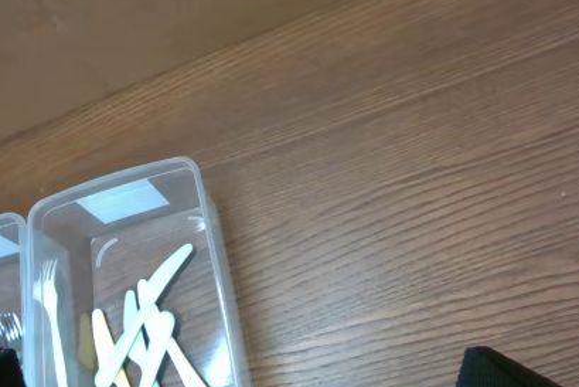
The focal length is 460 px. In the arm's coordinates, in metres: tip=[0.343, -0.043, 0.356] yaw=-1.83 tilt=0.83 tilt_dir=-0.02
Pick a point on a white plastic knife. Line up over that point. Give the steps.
White plastic knife: pixel (167, 271)
Where the gripper would land: (332, 373)
Error right in the image ≈ -0.168 m
Error up in the image ≈ 0.102 m
Image right, in the arm's axes = (cos(yaw), sin(yaw)) = (cos(-1.83), sin(-1.83)) = (-0.256, -0.967)
Image up, in the arm's axes = (-sin(yaw), cos(yaw)) = (0.967, -0.256)
Move = error right × image right + error up × image up = -0.168 × (-0.256, -0.967) + 0.102 × (0.967, -0.256) = (0.142, 0.136) m
Target = tip + move = (0.343, -0.043) + (0.142, 0.136) = (0.485, 0.093) m
Distance to move = √(0.142² + 0.136²) = 0.197 m
Lined up before the move (within 0.02 m)? 0.197 ≥ 0.02, so no
